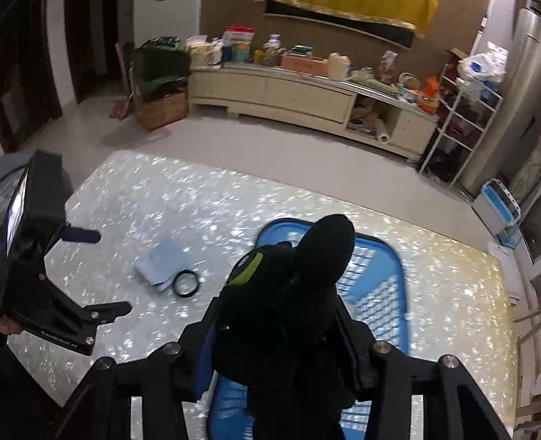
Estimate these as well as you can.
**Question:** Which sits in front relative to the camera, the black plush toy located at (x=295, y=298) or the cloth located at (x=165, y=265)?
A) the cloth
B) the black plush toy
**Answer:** B)

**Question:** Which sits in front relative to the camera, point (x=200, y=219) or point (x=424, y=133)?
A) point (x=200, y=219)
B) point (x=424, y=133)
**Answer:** A)

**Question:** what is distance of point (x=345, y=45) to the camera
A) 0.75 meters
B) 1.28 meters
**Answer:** B)

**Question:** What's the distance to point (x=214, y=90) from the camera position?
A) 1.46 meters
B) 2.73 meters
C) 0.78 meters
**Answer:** A)

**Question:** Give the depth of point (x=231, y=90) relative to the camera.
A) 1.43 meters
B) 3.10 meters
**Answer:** A)

